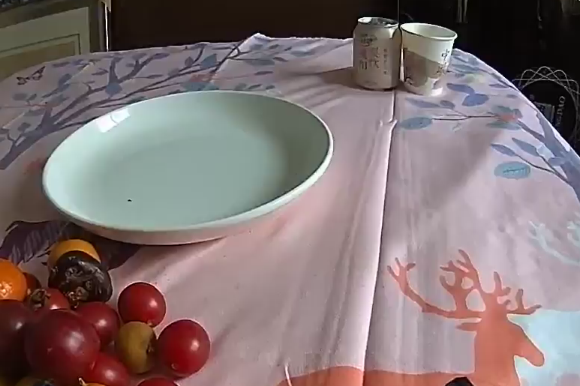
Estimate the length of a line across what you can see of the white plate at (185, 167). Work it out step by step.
True span: about 24.8 cm
Edges: (44, 191), (333, 143)
Span in the image = sqrt((333 - 44)^2 + (191 - 143)^2) = 293 px
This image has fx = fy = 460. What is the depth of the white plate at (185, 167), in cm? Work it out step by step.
Depth = focal length * true span / span in the image = 460 * 24.8 / 293 = 38.9 cm
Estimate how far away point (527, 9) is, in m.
0.99
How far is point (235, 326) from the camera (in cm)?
27.9
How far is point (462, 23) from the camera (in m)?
1.06
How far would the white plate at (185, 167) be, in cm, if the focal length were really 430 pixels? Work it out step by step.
Depth = focal length * true span / span in the image = 430 * 24.8 / 293 = 36.4 cm
